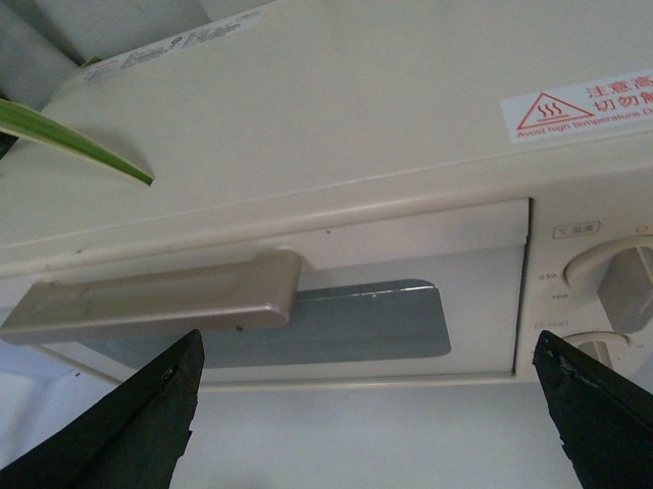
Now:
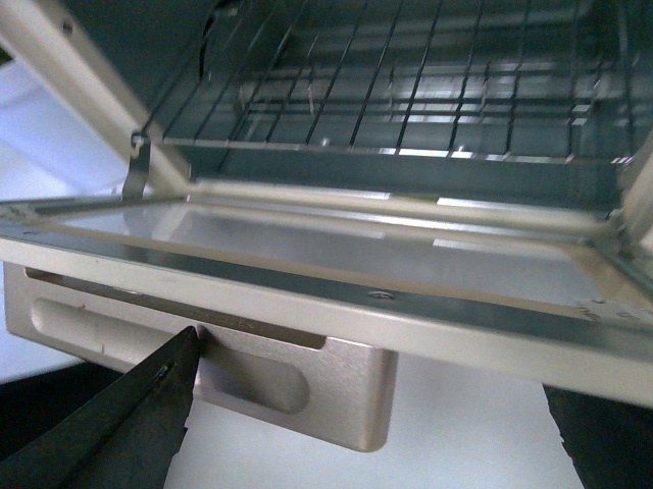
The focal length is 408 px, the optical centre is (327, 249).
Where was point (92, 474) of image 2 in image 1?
on the gripper
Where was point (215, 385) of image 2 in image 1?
moved
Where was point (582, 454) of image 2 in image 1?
on the gripper
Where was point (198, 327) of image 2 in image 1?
on the gripper
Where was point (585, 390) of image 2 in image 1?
on the gripper
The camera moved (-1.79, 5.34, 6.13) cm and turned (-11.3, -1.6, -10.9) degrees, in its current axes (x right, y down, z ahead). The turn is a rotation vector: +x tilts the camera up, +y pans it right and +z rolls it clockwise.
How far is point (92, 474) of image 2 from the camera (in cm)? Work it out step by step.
In image 1: it moves with the camera, so can't triangulate
Depth ≈ 6.1 cm
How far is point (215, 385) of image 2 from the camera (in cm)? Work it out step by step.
In image 1: it moved, so can't triangulate
Depth ≈ 10.0 cm
